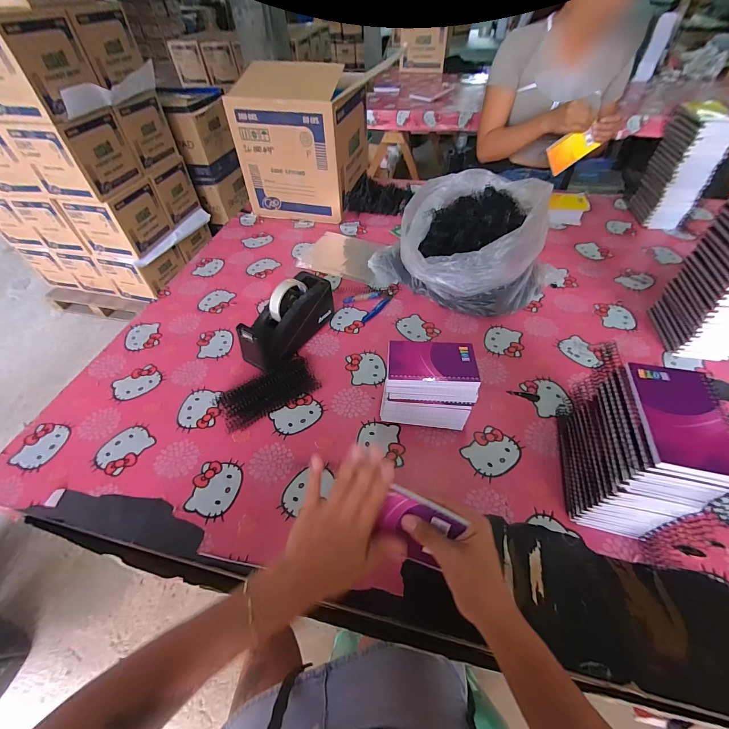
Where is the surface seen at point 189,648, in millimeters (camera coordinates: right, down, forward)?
(-161, 262, 312)

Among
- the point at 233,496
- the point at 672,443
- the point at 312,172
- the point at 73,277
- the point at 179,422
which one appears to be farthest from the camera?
the point at 73,277

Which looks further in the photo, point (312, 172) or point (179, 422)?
point (312, 172)

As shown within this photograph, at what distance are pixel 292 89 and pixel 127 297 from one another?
189.4 centimetres

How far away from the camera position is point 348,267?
44.83 inches

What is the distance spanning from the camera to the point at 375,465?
0.356m

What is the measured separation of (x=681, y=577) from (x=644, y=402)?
0.231 meters

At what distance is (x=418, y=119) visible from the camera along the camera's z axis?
1888mm

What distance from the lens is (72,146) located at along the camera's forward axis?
4.830ft

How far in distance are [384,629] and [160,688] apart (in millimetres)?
221

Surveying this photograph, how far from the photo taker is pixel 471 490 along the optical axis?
48.6 cm

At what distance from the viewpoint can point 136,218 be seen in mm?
1821

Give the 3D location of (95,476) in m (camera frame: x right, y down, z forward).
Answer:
(-0.410, 0.171, 0.517)

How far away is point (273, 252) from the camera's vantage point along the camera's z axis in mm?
925

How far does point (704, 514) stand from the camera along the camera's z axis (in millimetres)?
355

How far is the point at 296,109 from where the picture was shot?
0.822 metres

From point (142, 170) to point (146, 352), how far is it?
1.713 m

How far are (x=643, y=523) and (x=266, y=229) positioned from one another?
106.6 centimetres

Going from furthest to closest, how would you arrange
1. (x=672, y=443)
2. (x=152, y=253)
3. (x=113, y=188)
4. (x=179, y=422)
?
(x=152, y=253)
(x=113, y=188)
(x=179, y=422)
(x=672, y=443)

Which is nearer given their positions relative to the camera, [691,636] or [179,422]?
[691,636]

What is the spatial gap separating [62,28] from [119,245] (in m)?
0.859

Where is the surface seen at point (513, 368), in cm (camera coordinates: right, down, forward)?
(27.8, 0.8, 63.1)

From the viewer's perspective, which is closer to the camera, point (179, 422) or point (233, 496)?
point (233, 496)
